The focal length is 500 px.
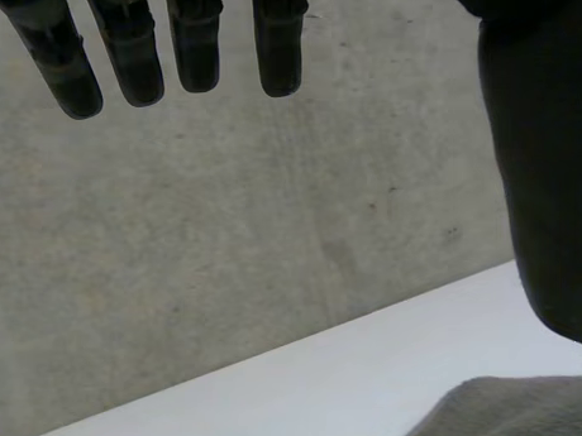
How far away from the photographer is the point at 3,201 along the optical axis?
597 millimetres

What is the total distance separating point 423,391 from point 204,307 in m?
0.309

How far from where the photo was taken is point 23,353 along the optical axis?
24.20 inches

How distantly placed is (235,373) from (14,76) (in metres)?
0.456

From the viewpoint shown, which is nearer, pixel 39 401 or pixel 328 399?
pixel 328 399

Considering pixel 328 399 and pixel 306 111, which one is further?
pixel 306 111

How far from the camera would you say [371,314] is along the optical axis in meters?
0.727

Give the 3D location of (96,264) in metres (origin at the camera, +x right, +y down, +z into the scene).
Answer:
(-0.248, 0.060, 0.630)

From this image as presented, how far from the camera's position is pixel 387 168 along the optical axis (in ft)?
2.375

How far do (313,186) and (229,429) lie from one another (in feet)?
1.103

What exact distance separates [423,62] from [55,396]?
0.679 meters

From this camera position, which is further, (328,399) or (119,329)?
(119,329)

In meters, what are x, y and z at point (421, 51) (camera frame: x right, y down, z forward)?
(0.188, -0.239, 0.723)

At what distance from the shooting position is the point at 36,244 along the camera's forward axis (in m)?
0.610

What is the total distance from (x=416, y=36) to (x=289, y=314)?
1.431 ft

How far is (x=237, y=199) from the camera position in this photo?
0.670 metres

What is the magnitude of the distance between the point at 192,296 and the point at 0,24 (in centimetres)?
39.7

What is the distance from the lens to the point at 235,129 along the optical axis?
663mm

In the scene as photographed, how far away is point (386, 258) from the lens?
0.734m

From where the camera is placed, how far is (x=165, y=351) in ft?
2.165

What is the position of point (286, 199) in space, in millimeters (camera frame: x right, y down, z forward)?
(-6, -25, 689)
